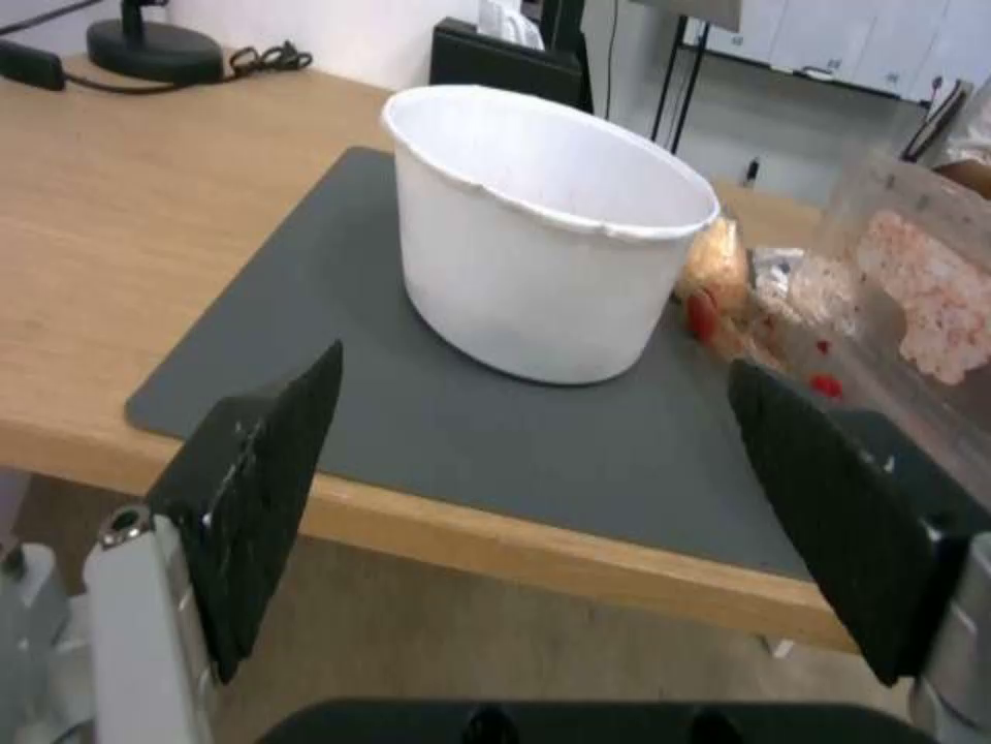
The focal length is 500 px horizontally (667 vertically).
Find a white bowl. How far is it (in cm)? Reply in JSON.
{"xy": [548, 223], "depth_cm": 25.3}
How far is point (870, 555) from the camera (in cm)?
8.5
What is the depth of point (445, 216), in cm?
28.0
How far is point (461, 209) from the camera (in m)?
0.270
